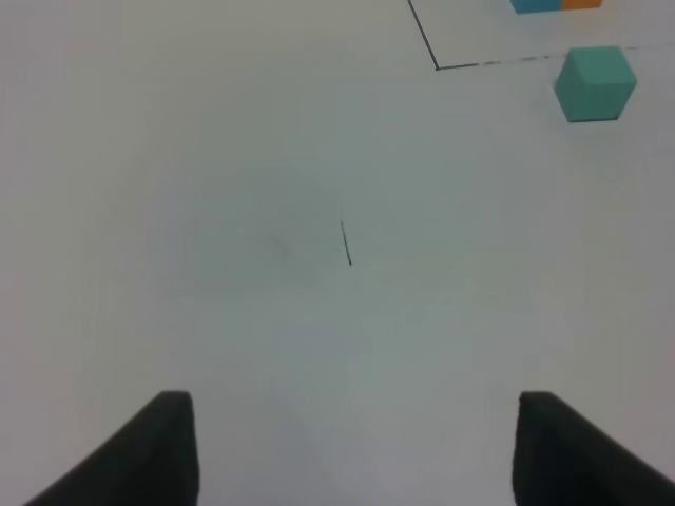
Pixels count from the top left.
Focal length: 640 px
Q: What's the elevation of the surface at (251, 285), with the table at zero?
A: It's 0.0in up.
